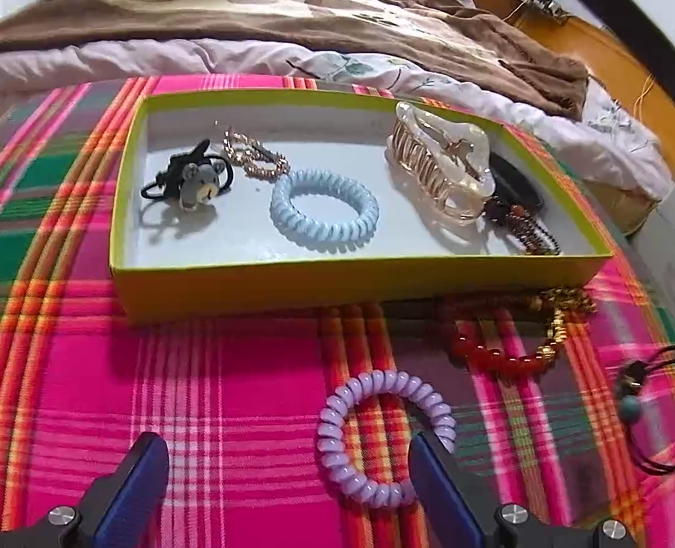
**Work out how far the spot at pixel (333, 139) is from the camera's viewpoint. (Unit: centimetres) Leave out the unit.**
25.5

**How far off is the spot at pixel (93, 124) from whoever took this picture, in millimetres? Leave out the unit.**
226

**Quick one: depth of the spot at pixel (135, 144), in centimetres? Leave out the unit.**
17.5

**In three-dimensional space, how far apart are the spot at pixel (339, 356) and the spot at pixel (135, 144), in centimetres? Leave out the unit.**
15.1

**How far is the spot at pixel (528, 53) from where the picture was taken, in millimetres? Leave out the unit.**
1182

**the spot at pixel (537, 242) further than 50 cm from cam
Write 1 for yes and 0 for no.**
0

